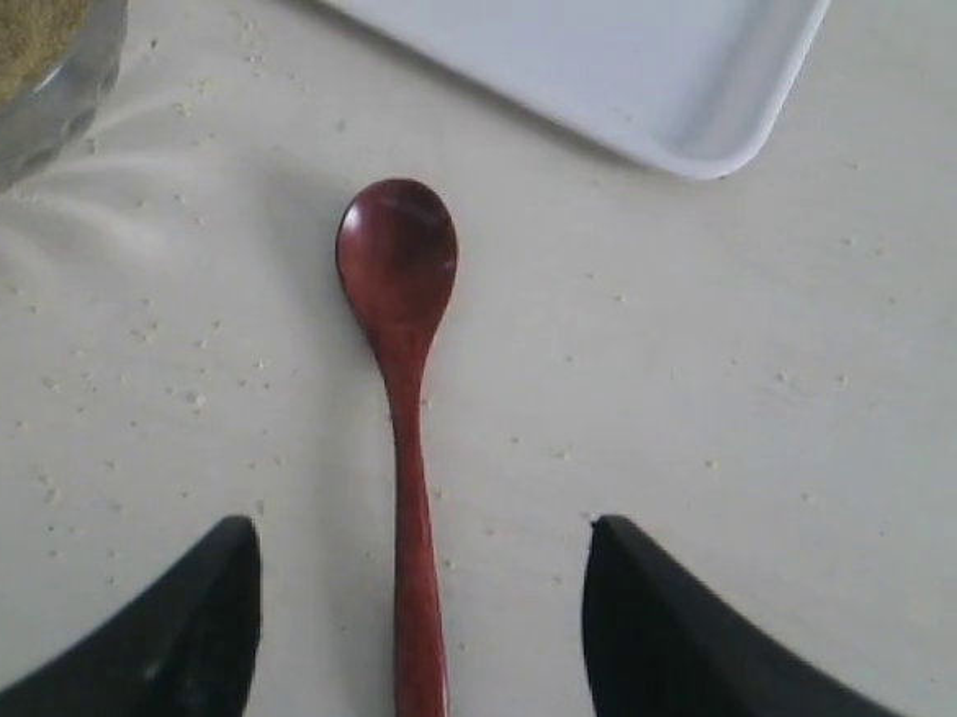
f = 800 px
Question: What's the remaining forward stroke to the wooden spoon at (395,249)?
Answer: about 16.7 cm

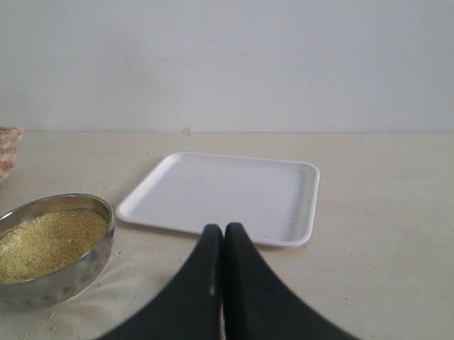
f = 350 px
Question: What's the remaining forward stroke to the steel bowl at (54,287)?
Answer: about 15.6 cm

